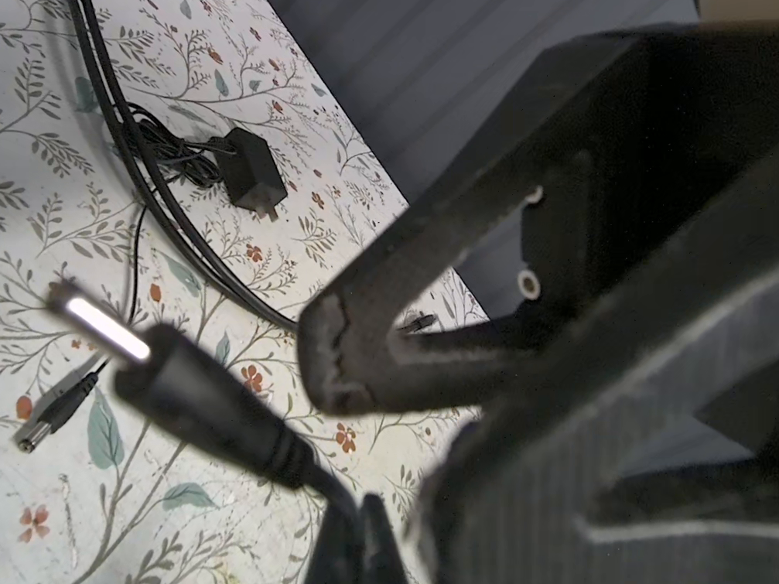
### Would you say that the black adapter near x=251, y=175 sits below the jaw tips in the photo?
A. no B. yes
A.

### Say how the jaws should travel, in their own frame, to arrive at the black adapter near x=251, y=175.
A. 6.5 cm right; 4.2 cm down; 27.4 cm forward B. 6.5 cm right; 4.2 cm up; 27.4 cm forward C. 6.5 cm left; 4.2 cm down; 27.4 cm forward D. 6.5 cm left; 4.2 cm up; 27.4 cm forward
C.

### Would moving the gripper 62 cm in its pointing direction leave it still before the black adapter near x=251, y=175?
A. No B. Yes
A.

